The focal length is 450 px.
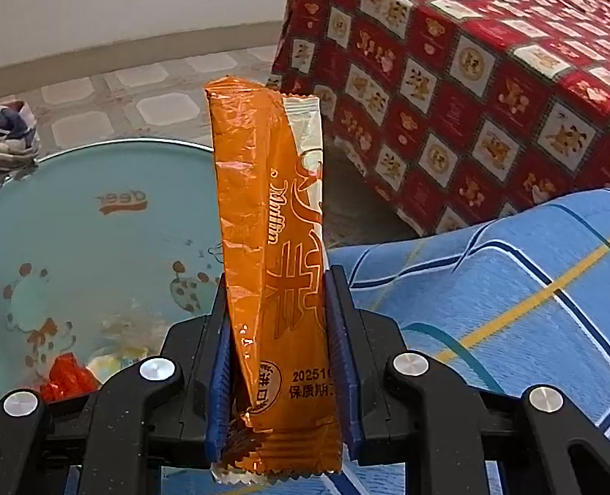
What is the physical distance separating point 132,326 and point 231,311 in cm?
32.5

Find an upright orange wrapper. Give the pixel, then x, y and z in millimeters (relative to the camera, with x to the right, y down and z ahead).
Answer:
(268, 247), at (-9, 0, 117)

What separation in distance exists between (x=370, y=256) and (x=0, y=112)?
33.9cm

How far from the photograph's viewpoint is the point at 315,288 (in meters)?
0.12

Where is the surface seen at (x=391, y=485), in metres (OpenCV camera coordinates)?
(0.033, 0.090, 0.151)

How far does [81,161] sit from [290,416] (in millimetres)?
259

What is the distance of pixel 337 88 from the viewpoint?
0.98 meters

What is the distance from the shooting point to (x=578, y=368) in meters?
0.20

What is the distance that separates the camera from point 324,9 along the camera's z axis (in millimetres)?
907

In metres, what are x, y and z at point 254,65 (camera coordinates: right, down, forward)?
(-0.201, -0.731, 1.709)

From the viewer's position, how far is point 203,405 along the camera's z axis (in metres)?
0.07

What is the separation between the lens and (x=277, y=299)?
11.0 centimetres

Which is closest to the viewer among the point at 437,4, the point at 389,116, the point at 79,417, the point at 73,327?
the point at 79,417

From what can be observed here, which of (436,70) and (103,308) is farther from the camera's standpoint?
(436,70)

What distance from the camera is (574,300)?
22.7cm

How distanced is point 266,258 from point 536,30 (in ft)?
2.68

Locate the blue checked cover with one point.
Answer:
[539, 276]

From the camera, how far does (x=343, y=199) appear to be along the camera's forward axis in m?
1.20

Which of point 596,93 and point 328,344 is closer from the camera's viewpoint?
point 328,344
